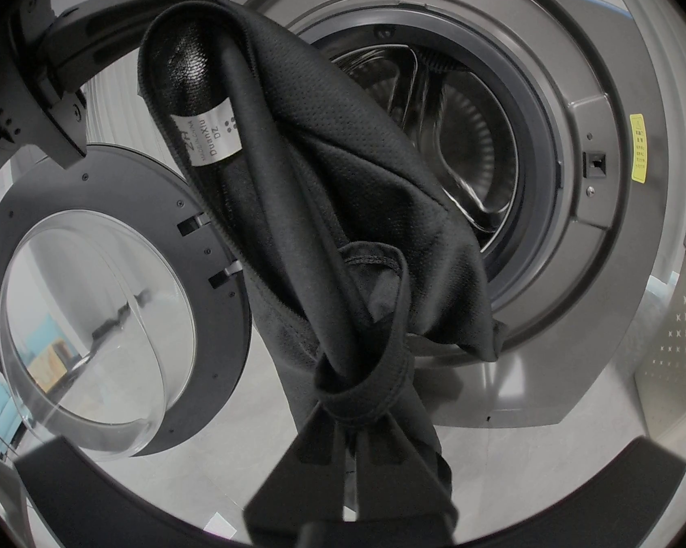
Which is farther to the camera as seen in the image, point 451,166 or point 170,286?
point 451,166

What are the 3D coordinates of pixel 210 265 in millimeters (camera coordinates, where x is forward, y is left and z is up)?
(238, 166, 11)

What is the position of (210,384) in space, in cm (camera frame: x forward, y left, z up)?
(25.3, 19.3, -16.1)

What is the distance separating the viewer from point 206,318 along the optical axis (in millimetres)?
243

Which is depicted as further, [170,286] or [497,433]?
[497,433]

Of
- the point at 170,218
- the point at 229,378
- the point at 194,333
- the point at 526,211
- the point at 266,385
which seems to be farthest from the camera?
the point at 266,385

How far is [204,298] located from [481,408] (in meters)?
0.447

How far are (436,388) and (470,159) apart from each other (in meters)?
0.428

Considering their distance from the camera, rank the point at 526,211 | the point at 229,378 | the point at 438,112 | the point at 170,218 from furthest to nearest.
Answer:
the point at 438,112 > the point at 229,378 > the point at 170,218 > the point at 526,211

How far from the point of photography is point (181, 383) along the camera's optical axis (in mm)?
227

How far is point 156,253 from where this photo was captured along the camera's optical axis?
0.649ft

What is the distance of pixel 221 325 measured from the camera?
10.11 inches

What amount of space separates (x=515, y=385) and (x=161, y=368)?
1.576 feet

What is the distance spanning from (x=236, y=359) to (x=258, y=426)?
1.185ft

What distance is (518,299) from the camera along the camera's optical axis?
16.6cm

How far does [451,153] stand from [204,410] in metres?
0.622

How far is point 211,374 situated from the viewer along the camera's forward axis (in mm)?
254

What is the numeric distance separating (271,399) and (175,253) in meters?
0.523

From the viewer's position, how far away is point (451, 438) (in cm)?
32.6

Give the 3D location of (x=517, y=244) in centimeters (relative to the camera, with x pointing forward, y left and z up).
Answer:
(15.0, -15.3, 2.6)

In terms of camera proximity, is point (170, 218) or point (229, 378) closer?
point (170, 218)

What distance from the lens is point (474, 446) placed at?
291 millimetres

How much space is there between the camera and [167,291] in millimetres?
209
